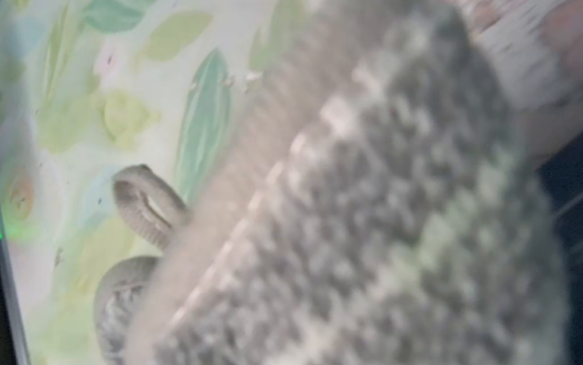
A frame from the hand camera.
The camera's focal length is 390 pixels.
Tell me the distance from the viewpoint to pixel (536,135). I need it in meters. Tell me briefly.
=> The distance from the camera to pixel (536,135) is 0.088 m.
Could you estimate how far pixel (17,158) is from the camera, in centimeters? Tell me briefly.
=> Pixel (17,158) appears at a camera distance of 21.2 cm.
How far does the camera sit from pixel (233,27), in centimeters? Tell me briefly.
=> The z-distance from the camera to pixel (233,27) is 14.2 cm.
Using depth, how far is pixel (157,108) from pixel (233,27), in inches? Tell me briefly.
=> A string stretched from pixel (157,108) to pixel (233,27) would measure 1.7 in.
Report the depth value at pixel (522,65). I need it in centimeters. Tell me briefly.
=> Seen from the camera, pixel (522,65) lies at a depth of 9.2 cm.
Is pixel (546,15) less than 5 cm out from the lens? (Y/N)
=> N
